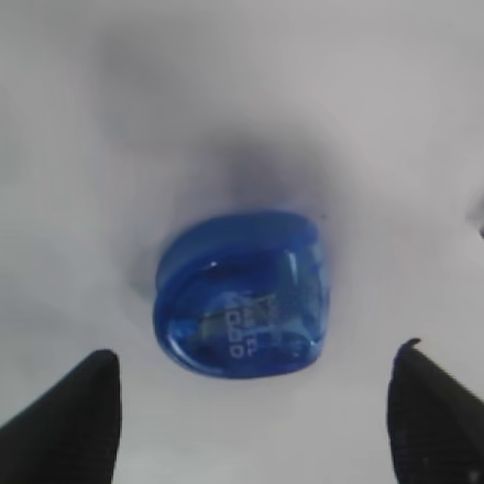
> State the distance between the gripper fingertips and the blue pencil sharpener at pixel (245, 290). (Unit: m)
0.023 meters
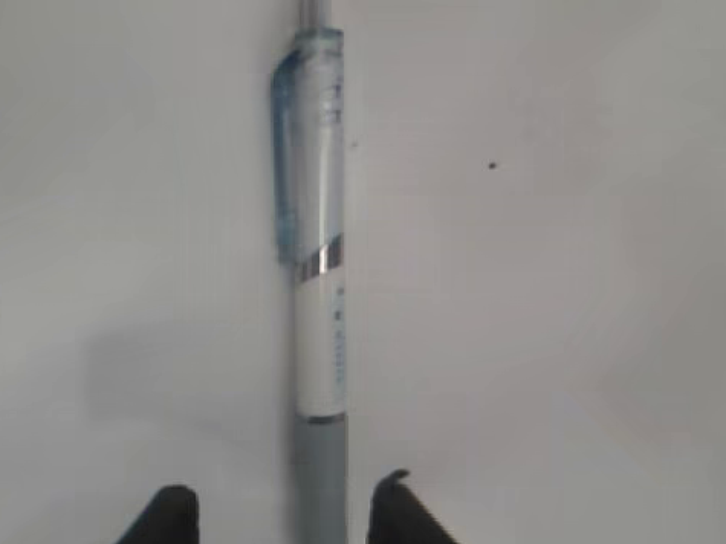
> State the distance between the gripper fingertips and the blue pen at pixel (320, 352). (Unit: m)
0.059 meters
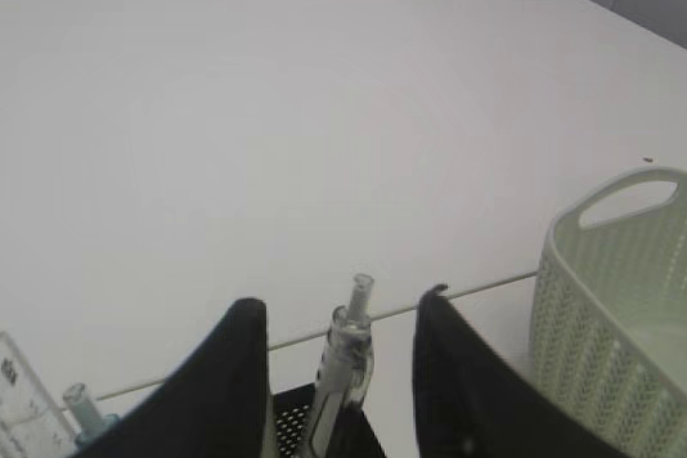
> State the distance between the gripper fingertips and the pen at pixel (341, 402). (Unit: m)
0.050 meters
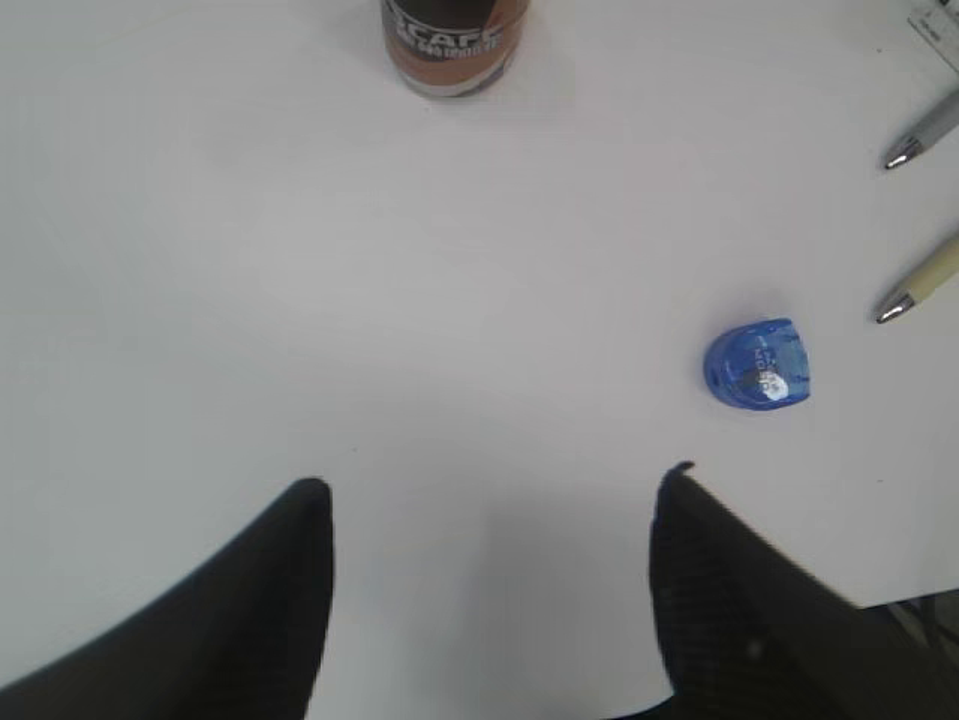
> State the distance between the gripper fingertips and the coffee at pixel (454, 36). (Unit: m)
0.193 meters
